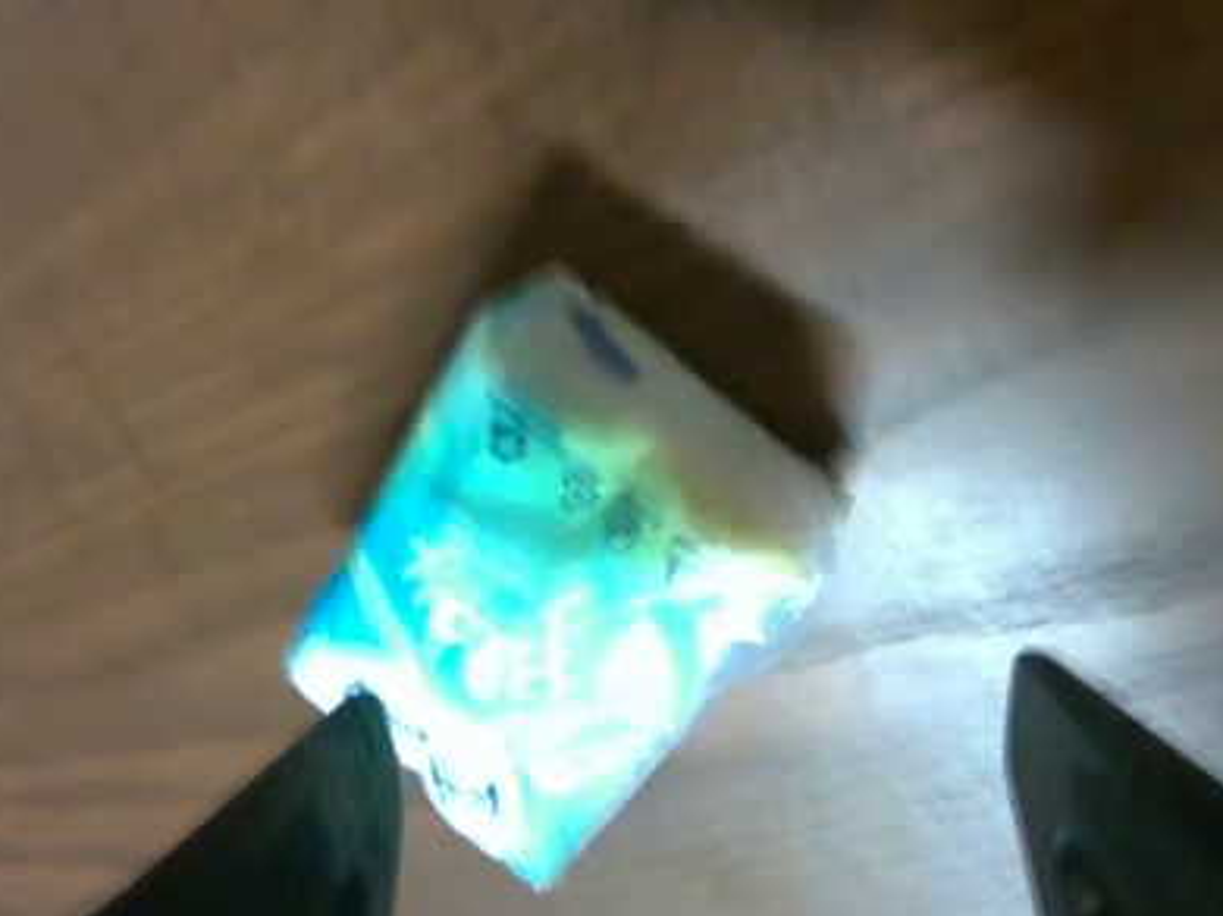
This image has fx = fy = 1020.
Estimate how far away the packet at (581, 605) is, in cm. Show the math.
Physical size ≈ 4.9 cm
Edge pixels: (396, 455), (703, 704)
Size in the image = √((703 − 396)² + (704 − 455)²) = 395 px
Distance = focal length × physical size ÷ size in the image = 1020 × 4.9 ÷ 395 = 12.7 cm
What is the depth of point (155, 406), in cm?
17.2
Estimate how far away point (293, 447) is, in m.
0.167
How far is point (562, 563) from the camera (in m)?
0.119
